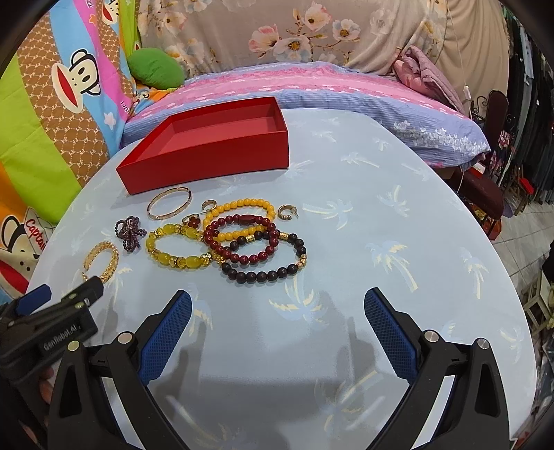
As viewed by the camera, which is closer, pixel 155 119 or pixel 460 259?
pixel 460 259

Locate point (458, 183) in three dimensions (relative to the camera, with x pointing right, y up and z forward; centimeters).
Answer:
(79.8, 21.9, 68.3)

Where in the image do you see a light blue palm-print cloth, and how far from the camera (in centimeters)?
[364,215], 20.2 centimeters

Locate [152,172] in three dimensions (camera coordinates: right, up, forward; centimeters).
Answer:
(-16.6, 8.0, 24.2)

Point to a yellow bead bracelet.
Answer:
(178, 248)

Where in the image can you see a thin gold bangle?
(170, 203)

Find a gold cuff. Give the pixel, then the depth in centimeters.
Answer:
(100, 260), 18.4 centimeters

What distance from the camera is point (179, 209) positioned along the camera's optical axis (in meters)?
0.225

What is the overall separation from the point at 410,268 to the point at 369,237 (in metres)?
0.047

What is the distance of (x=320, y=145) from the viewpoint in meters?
0.309

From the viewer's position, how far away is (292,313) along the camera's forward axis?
14.4cm

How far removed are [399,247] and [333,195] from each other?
0.296ft

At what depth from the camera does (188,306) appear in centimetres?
10.8

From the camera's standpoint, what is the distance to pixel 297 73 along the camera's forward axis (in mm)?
803

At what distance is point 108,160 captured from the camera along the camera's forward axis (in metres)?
0.398

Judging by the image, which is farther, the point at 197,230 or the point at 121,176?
the point at 121,176

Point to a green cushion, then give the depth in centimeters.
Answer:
[156, 68], 65.3 centimeters

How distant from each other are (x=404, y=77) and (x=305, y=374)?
1358mm

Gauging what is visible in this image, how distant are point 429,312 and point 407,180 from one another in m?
0.178

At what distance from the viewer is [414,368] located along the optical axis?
0.054 metres

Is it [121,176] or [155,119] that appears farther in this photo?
[155,119]

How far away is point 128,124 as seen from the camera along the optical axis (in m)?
0.477

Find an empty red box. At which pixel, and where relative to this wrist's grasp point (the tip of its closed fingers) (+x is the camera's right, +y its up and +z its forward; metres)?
(211, 156), offset (-0.081, 0.129, 0.110)
